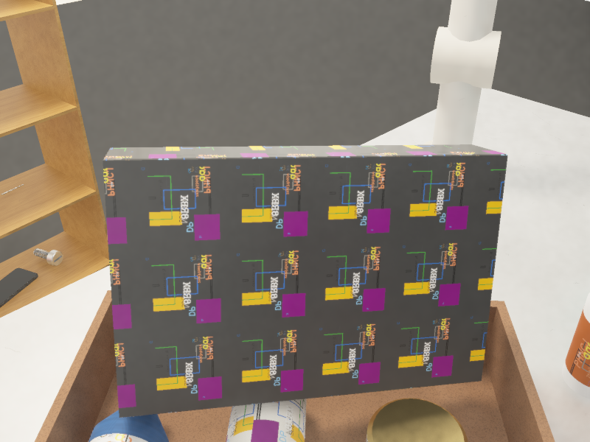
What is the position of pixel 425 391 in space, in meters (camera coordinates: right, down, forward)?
(0.128, 0.169, 0.583)

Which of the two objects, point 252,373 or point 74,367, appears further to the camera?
point 74,367

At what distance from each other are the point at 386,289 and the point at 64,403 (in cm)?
28.1

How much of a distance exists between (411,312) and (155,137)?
7.387ft

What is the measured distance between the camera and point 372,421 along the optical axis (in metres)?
0.514

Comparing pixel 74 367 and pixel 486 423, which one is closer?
pixel 74 367

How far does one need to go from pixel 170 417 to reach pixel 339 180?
291 millimetres

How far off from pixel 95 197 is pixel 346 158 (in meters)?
1.077

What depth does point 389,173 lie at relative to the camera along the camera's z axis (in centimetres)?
44.6

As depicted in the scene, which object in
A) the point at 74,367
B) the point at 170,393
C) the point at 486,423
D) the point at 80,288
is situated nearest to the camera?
the point at 170,393

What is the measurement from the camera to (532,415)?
47.5cm

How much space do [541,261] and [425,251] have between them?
360 millimetres

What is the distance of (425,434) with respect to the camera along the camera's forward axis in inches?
19.74

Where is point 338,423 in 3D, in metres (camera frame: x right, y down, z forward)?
(0.040, 0.190, 0.553)

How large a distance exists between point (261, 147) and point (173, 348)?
0.169 metres

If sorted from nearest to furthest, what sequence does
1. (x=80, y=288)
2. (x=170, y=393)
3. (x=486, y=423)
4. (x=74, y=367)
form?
(x=170, y=393) < (x=74, y=367) < (x=486, y=423) < (x=80, y=288)

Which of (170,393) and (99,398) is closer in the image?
(170,393)

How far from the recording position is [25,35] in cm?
126.2

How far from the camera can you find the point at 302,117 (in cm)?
273.4

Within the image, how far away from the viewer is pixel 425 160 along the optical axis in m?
0.449

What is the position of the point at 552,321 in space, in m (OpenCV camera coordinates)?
(0.291, 0.114, 0.667)

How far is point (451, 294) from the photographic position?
0.485 metres

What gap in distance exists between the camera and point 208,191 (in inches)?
16.53
